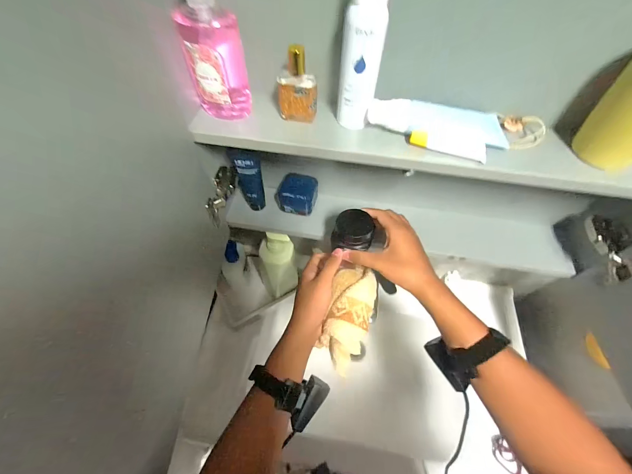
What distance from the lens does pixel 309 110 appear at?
36.0 centimetres

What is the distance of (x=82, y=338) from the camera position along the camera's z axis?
0.908 ft

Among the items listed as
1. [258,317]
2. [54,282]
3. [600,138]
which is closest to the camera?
[54,282]

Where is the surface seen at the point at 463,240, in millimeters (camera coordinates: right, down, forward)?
(326, 8, 613)

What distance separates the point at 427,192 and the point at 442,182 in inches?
1.44

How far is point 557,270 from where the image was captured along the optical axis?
506 millimetres

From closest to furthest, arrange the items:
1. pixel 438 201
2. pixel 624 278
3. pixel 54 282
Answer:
pixel 54 282
pixel 624 278
pixel 438 201

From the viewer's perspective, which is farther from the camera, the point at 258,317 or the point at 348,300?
the point at 258,317

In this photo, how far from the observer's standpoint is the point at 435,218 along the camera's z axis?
0.63m

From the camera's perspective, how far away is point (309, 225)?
609 mm

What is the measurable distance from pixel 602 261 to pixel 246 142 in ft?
1.86

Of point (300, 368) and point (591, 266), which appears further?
point (591, 266)

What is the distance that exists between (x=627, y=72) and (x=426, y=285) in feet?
1.02

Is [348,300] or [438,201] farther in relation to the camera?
[438,201]

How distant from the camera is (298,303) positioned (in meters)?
0.42

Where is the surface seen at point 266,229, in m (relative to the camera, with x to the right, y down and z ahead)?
(-0.102, -0.015, 0.577)

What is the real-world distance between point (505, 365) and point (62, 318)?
1.522 feet

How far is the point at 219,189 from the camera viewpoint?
474mm

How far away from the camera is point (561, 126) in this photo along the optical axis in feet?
1.21

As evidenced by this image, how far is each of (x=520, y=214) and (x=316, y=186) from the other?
0.40 metres

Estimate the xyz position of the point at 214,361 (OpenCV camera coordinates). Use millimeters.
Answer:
(-249, 306, 682)

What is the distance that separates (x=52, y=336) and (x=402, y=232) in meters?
0.40

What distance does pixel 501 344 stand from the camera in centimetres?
32.9
